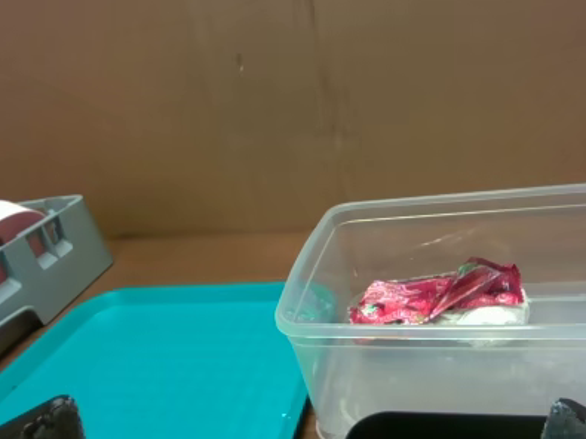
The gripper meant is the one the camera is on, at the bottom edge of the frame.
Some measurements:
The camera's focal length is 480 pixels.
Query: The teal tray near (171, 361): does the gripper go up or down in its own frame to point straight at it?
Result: down
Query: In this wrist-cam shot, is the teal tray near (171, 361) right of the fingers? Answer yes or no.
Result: no
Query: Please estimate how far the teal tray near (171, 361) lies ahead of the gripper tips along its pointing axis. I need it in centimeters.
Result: around 28.5cm
